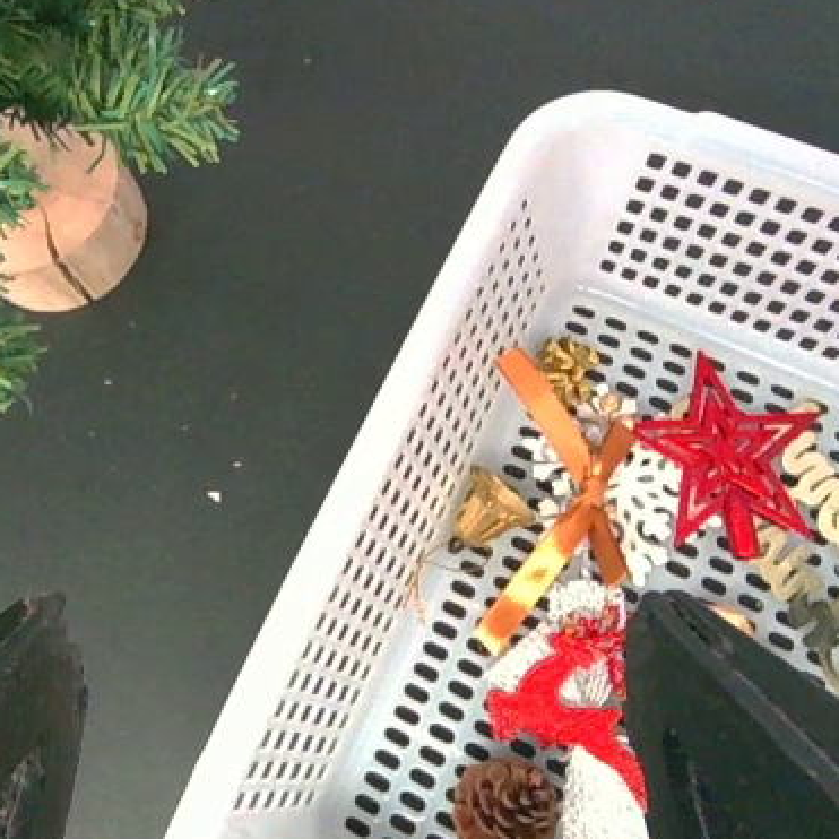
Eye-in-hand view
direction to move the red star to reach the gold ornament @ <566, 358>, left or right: left
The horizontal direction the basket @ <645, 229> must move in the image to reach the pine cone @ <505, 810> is left.
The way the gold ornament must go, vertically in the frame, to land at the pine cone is down.
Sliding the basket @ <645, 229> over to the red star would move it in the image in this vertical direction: down.
